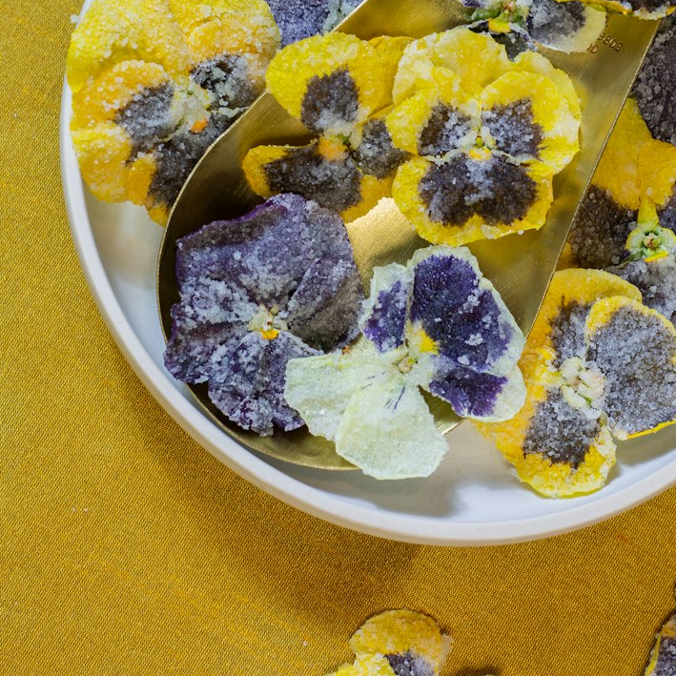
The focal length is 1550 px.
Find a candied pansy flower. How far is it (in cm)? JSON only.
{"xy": [163, 79], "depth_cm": 29.6}
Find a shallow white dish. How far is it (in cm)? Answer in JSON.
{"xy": [472, 463], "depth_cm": 31.2}
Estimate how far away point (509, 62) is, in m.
0.30
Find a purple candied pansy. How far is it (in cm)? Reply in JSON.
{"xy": [412, 362], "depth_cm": 29.5}
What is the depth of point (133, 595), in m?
0.32
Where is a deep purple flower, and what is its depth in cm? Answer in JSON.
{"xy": [262, 305], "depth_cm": 29.6}
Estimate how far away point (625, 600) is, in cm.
33.1
